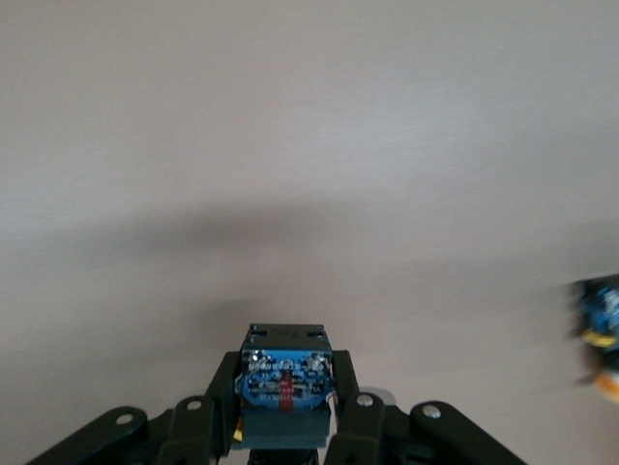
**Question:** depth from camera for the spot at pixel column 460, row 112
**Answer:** Roughly 241 mm from the viewpoint.

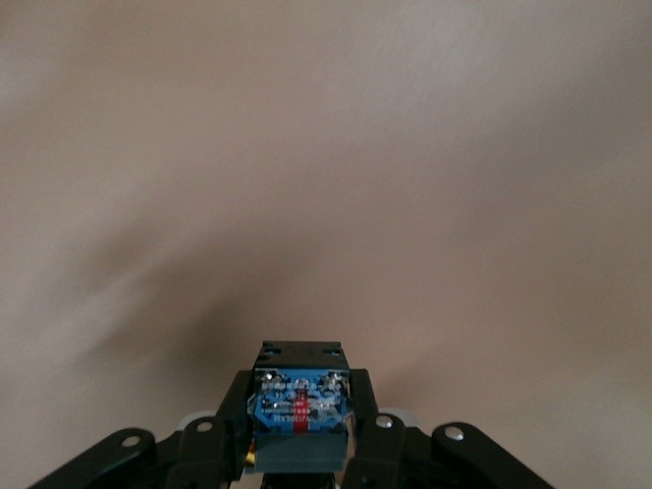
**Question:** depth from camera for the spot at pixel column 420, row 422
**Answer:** Roughly 482 mm from the viewpoint.

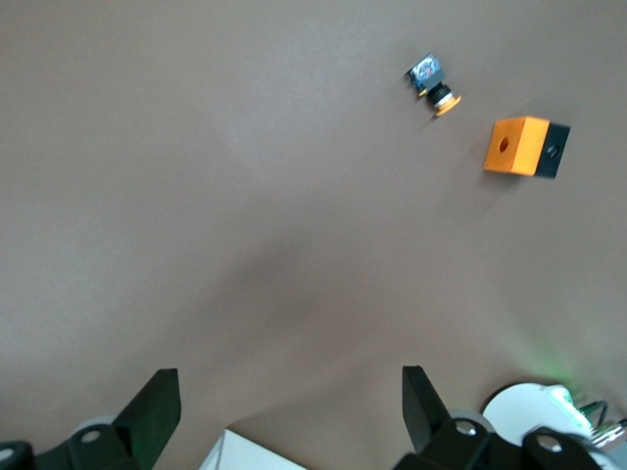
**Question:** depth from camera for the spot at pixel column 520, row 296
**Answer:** Roughly 625 mm from the viewpoint.

